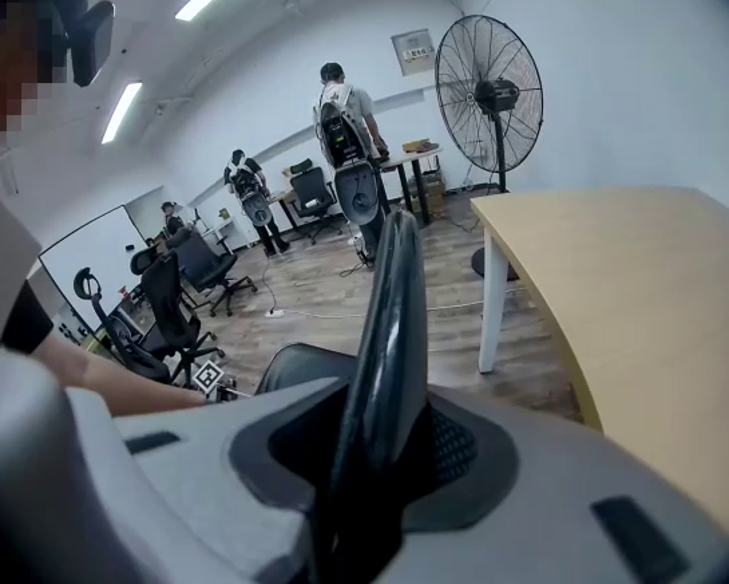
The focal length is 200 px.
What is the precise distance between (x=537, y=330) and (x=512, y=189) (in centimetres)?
197.5

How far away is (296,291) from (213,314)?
1.233 meters

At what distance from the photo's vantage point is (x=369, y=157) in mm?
1353

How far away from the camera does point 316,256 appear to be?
2.409m

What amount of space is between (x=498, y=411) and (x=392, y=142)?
124.49 inches

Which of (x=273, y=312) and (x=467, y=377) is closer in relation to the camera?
(x=467, y=377)

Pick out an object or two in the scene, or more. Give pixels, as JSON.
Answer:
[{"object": "large standing fan", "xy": [490, 95]}]

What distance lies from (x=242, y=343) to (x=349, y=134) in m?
1.870

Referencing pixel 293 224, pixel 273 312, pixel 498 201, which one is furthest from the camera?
pixel 293 224

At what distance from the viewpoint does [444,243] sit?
171.6 cm

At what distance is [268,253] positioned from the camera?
308.0 cm

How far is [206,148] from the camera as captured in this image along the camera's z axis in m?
2.611

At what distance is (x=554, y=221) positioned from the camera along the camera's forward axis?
266 mm

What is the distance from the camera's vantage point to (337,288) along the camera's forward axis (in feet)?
5.656

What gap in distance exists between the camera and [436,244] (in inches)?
68.50

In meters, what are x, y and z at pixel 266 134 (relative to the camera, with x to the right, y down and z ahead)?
(-1.548, -2.409, 2.469)

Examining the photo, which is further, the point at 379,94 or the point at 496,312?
the point at 379,94

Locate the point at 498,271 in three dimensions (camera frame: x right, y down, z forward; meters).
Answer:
(0.349, -0.052, 0.462)
